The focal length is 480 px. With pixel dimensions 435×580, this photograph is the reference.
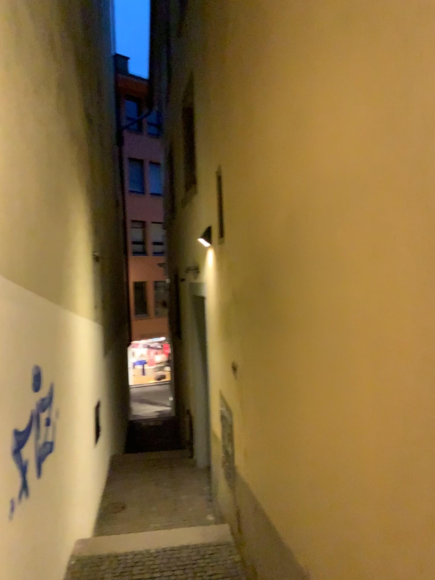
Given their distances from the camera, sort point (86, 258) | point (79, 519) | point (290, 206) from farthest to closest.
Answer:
point (86, 258) > point (79, 519) > point (290, 206)

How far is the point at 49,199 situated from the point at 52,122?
514mm

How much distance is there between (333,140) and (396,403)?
33.8 inches

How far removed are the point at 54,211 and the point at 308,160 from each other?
212 centimetres

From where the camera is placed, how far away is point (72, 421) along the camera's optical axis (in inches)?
147

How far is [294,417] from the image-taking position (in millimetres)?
2143

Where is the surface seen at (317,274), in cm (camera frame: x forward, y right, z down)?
(177, 37, -4)

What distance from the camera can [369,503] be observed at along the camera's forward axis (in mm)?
1400

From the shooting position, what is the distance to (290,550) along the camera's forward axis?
2162 mm

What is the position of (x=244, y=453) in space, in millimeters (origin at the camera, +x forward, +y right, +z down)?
(3246, 191, 1152)

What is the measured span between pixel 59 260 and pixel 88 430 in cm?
178

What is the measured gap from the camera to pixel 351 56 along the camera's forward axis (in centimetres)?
140

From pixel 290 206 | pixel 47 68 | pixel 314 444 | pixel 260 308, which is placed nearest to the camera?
pixel 314 444

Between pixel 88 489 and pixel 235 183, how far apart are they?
313cm

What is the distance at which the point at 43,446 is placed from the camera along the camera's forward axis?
9.10 feet

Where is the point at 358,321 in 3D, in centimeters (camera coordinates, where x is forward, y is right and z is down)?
(143, 42, 11)

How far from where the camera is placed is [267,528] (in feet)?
9.27

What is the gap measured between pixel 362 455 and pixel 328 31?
54.5 inches

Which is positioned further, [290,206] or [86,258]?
[86,258]

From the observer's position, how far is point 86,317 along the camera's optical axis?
460 centimetres

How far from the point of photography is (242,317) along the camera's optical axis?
10.4ft

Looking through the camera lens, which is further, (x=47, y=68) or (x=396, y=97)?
(x=47, y=68)

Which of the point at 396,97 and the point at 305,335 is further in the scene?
the point at 305,335
